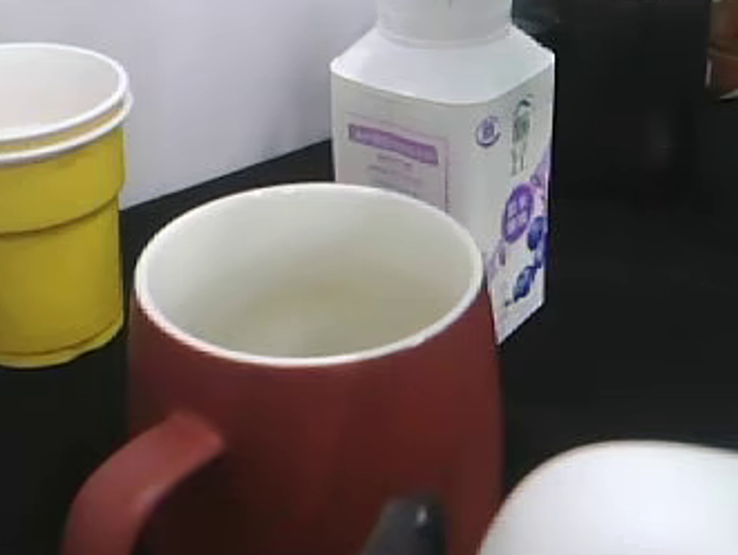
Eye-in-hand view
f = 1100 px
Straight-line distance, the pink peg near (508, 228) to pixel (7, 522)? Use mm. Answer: There isn't a pink peg in this view.
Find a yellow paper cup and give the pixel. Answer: (16, 200)
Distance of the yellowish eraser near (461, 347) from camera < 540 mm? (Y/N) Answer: I can't see the yellowish eraser here.
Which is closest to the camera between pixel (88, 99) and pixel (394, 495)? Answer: Looks like pixel (394, 495).
